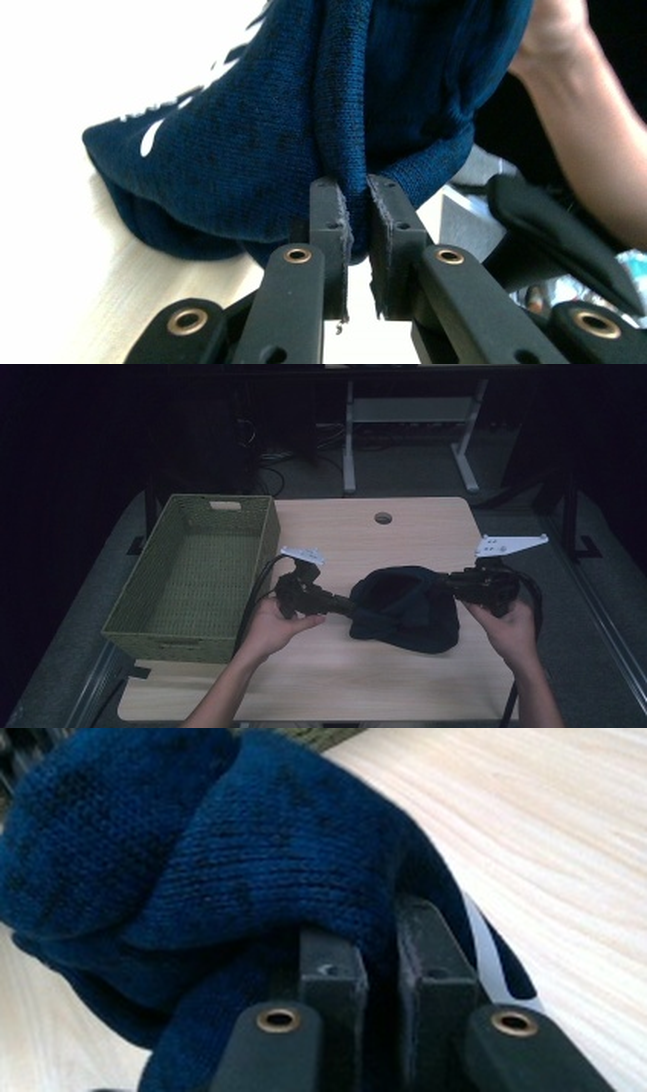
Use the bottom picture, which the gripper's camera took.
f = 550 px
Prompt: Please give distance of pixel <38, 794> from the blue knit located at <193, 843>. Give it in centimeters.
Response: about 2.7 cm

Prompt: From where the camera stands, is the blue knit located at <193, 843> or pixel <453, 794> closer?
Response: the blue knit located at <193, 843>

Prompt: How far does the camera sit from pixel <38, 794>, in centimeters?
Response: about 9.0 cm

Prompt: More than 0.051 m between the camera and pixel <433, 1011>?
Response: yes

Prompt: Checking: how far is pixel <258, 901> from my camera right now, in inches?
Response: about 3.6 in

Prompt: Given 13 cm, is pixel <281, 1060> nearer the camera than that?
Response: yes

